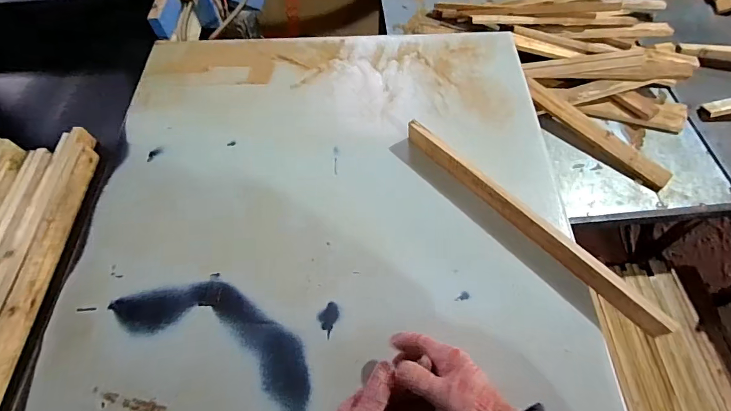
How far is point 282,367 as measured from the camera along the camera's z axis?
550 millimetres

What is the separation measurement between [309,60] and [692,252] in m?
1.799

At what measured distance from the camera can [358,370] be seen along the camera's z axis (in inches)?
21.42

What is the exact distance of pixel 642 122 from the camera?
3.308 ft

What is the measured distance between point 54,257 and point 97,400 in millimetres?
260

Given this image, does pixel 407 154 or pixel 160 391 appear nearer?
pixel 160 391

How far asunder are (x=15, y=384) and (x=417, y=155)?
28.55 inches

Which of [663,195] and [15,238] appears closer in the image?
[15,238]

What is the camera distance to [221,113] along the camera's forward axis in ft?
2.585

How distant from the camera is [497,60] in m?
0.818

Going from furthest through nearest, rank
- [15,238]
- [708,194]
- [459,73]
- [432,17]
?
[432,17] → [708,194] → [459,73] → [15,238]

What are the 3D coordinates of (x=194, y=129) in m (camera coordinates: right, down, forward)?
(-0.345, -0.155, 0.765)

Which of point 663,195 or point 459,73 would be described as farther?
point 663,195

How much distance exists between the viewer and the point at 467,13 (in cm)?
123.5

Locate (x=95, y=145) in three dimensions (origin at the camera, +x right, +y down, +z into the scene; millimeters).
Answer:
(-533, -118, 747)

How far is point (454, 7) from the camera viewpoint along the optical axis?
1.247 m

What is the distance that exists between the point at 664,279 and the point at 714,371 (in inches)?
9.31

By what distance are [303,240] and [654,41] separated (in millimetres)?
1274

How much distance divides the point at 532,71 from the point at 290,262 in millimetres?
917

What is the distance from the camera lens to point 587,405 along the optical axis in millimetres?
504

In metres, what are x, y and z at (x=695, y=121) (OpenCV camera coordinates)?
(0.901, -0.229, 1.035)

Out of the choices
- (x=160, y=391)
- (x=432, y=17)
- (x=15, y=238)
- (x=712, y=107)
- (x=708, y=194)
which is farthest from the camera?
(x=432, y=17)

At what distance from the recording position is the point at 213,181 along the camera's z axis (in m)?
0.684
